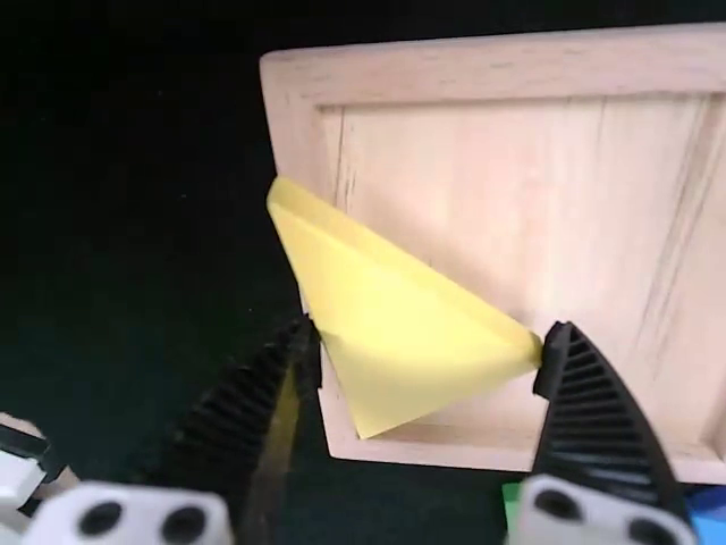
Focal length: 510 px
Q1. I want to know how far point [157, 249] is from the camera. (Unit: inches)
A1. 5.5

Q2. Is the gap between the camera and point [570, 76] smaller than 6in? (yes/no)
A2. yes

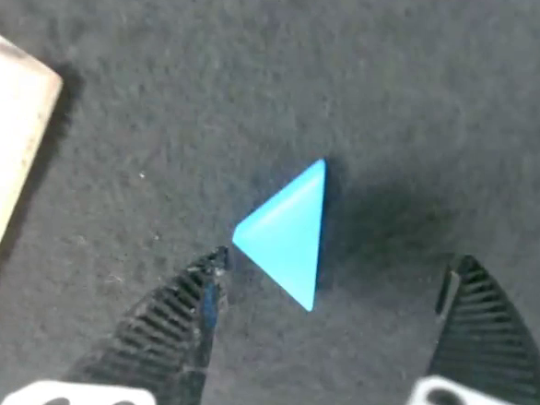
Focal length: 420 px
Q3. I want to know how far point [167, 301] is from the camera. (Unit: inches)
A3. 4.0

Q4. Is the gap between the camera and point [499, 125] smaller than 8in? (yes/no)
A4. yes

